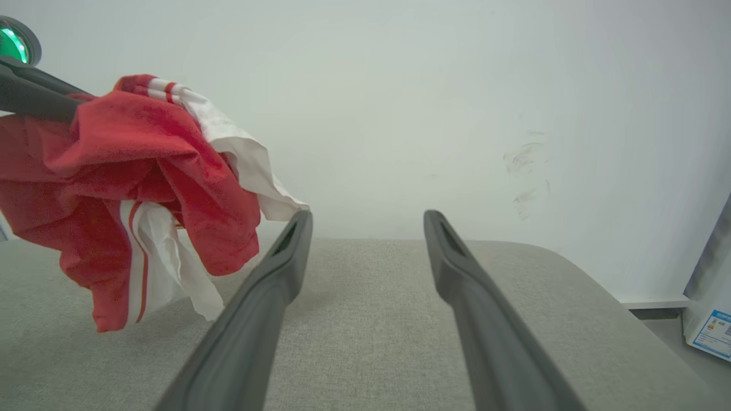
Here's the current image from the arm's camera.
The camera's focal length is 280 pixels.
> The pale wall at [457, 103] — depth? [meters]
Close to 0.57 m.
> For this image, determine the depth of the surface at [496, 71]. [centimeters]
55 cm, roughly.
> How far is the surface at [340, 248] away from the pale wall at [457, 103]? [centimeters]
Looks like 38 cm.
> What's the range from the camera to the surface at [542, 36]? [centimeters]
That's 52 cm.
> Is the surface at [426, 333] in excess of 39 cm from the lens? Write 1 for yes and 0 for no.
0
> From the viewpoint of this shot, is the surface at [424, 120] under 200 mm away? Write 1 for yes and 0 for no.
0
